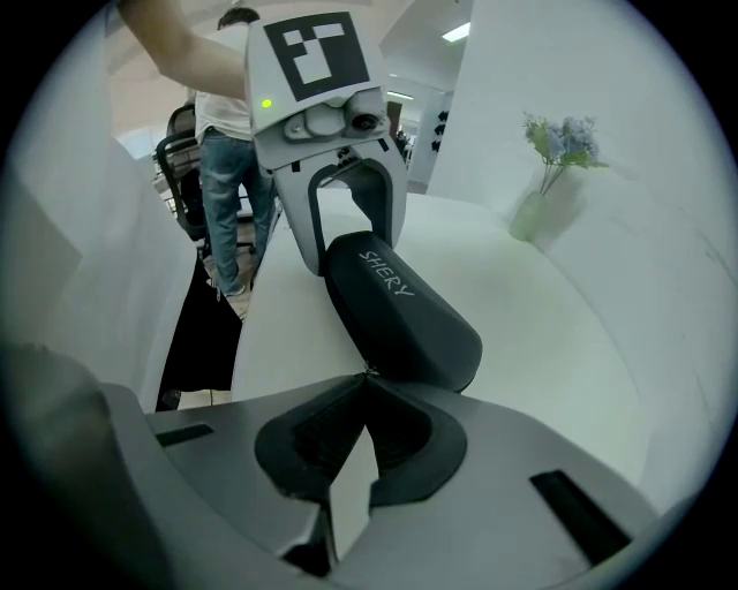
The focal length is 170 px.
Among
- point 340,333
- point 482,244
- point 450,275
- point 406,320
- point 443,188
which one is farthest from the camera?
point 443,188

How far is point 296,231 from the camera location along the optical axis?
4.93 inches

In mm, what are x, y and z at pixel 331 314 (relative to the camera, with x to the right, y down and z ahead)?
(-35, 23, 157)

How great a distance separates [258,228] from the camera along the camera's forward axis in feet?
3.22

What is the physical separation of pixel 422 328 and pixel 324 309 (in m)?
0.09

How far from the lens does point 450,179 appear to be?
66.3 cm

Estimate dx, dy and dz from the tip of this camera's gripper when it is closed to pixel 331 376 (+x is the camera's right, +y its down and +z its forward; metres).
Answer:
(-0.021, 0.011, 0.012)

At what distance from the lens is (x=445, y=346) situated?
10.6cm

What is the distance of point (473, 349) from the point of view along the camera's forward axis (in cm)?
10.7

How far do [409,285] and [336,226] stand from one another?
0.20 metres

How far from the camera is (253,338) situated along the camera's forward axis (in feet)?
0.42

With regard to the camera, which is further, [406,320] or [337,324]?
[337,324]

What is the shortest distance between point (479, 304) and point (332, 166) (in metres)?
0.21

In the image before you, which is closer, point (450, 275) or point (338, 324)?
point (338, 324)

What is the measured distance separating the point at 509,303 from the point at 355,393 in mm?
229

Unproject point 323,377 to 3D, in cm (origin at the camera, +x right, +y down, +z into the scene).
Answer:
(-3.4, 6.4, 11.7)

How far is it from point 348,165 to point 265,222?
108.6 cm

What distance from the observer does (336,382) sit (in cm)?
9.5

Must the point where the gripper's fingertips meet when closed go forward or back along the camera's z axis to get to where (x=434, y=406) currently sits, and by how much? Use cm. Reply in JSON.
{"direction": "back", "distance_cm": 4.4}

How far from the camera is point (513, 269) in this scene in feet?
0.86

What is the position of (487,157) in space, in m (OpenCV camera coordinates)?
(0.413, -0.464, 0.454)

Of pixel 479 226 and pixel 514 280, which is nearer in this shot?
pixel 514 280

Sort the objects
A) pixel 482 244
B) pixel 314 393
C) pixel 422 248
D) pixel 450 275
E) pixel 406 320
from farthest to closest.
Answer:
pixel 482 244
pixel 422 248
pixel 450 275
pixel 406 320
pixel 314 393

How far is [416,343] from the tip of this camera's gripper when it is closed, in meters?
0.04

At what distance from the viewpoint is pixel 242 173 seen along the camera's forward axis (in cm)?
64.6

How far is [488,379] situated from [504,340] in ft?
0.19

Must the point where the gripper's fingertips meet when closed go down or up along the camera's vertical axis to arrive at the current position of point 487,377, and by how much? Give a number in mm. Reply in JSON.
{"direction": "down", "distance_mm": 27}
